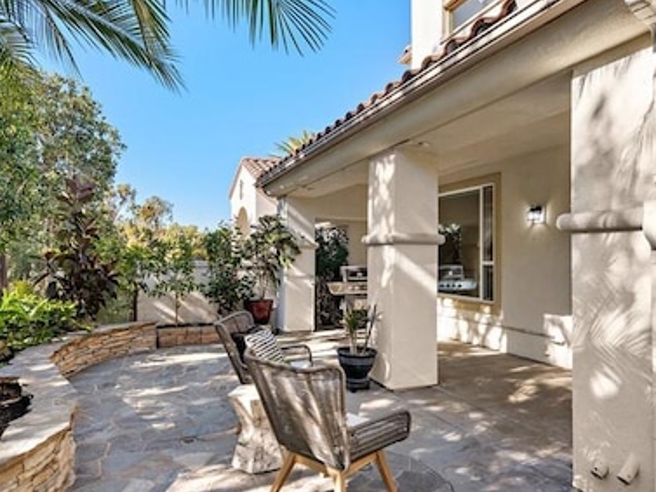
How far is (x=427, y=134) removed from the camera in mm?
5567

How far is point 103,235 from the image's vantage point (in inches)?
371

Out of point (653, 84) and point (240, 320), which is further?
point (240, 320)

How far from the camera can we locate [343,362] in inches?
248

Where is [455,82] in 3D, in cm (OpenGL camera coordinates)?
(122, 156, -445)

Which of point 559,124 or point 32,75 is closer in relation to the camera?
point 32,75

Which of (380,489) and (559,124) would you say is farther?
(559,124)

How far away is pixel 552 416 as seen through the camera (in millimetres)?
5177

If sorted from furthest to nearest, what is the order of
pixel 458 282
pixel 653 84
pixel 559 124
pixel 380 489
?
pixel 458 282
pixel 559 124
pixel 380 489
pixel 653 84

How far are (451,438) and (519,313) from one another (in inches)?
162

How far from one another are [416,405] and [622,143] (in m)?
3.70

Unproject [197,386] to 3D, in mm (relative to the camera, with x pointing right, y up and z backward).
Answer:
(-1911, -2068, -6707)

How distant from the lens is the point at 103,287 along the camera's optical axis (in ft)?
29.8

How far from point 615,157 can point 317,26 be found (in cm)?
240

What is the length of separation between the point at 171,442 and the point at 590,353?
13.0ft

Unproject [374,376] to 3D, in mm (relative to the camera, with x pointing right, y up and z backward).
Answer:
(656, -1831, -6438)

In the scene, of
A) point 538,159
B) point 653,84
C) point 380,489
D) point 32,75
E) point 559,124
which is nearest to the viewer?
point 653,84

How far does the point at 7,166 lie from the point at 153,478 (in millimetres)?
3130

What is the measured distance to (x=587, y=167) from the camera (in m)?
3.50

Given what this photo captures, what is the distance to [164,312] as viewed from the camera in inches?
410

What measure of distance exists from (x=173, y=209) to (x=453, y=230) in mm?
25232

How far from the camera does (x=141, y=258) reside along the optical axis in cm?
976

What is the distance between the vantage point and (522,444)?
4.46 meters
